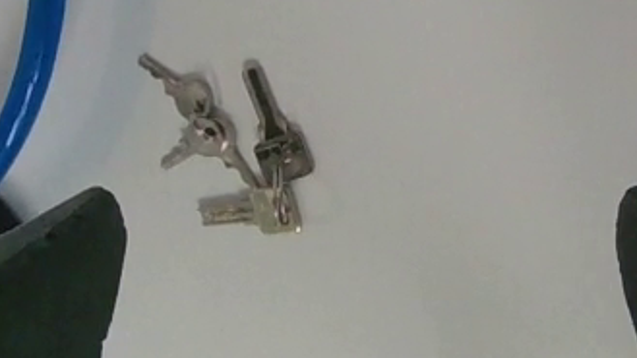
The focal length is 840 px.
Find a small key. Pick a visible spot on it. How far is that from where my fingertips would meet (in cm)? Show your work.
Where the fingertips would meet: at (366, 200), depth: about 14.9 cm
Small key: at (190, 89), depth: about 28.8 cm
Forward = object depth - fingertip depth = 28.8 - 14.9 = 13.9 cm
Right of the fingertips: about -6.1 cm
Down from the fingertips: about -2.1 cm
Total distance = sqrt(forward^2 + right^2 + down^2) = sqrt(13.9^2 + (-6.1)^2 + (-2.1)^2) = 15.3 cm
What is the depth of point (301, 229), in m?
0.288
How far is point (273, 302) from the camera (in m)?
0.301
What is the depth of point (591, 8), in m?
0.234
